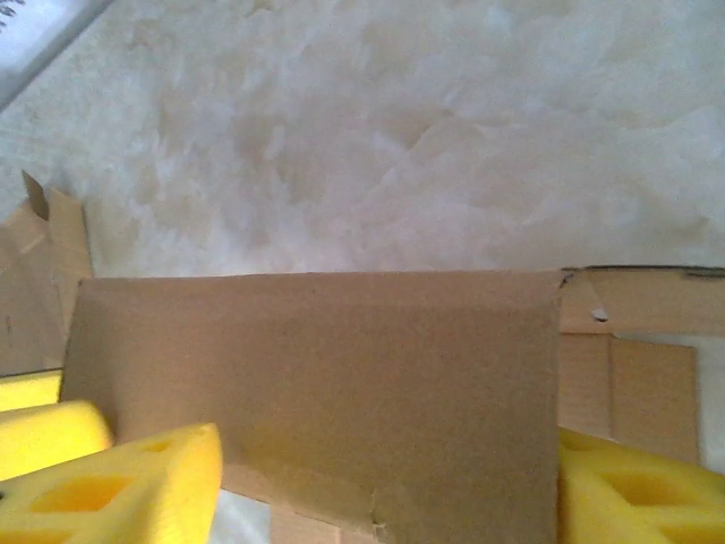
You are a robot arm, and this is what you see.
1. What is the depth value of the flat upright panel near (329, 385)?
86 millimeters.
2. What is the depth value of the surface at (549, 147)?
214 millimeters.
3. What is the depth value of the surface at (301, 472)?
87 millimeters.
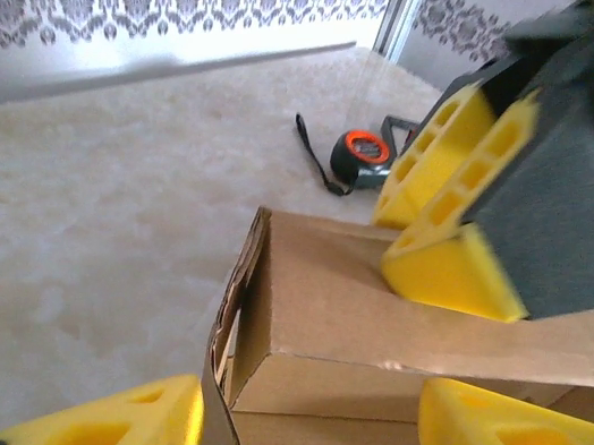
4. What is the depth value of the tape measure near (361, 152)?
413 millimeters.
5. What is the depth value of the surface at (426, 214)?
128 millimeters.
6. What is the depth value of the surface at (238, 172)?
406 millimeters.
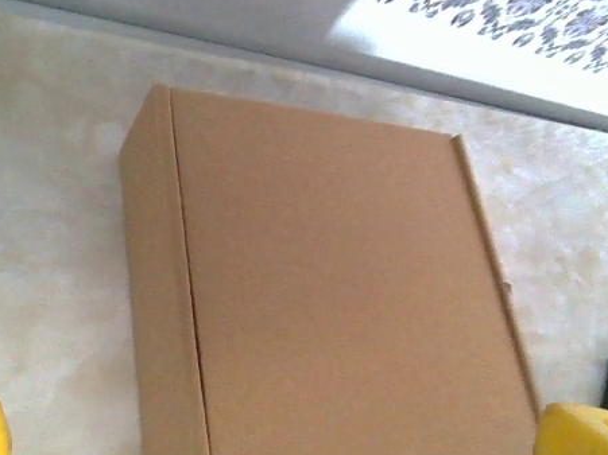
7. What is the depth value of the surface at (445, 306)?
214 millimeters.
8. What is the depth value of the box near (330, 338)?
178 millimeters.
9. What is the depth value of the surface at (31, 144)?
198 millimeters.
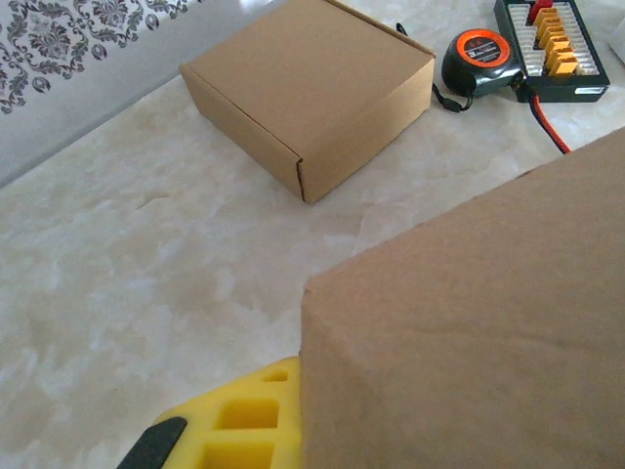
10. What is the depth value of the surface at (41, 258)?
307 millimeters.
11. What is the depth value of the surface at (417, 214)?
296 millimeters.
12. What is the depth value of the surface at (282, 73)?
308 millimeters.
